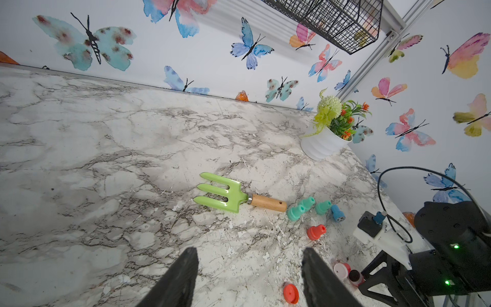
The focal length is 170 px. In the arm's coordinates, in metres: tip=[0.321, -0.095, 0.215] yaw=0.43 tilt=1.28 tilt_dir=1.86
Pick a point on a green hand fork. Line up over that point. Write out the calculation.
Green hand fork: at (226, 194)
Where the gripper would land: (182, 302)
Error right in the image ≈ 0.042 m
Error up in the image ≈ 0.161 m
Image right, in the arm's axes = (cos(yaw), sin(yaw)) = (cos(0.43), sin(0.43)) = (0.909, 0.417)
Image up, in the arm's axes = (-sin(yaw), cos(yaw)) = (-0.417, 0.909)
Move = error right × image right + error up × image up = 0.042 × (0.909, 0.417) + 0.161 × (-0.417, 0.909) = (-0.029, 0.164) m
New position = tip + move = (0.321, -0.095) + (-0.029, 0.164) = (0.292, 0.069) m
Length of the move = √((-0.029)² + 0.164²) = 0.167 m
Lined up before moving (within 0.02 m)? 0.167 ≥ 0.02, so no
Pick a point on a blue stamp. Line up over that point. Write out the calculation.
Blue stamp: at (338, 214)
Where the gripper would land: (182, 302)
Error right in the image ≈ 0.346 m
Error up in the image ≈ 0.183 m
Image right, in the arm's axes = (cos(yaw), sin(yaw)) = (cos(0.43), sin(0.43)) = (0.909, 0.417)
Image up, in the arm's axes = (-sin(yaw), cos(yaw)) = (-0.417, 0.909)
Move = error right × image right + error up × image up = 0.346 × (0.909, 0.417) + 0.183 × (-0.417, 0.909) = (0.238, 0.311) m
New position = tip + move = (0.321, -0.095) + (0.238, 0.311) = (0.559, 0.216) m
Length of the move = √(0.238² + 0.311²) = 0.392 m
Lined up before moving (within 0.02 m)? 0.392 ≥ 0.02, so no
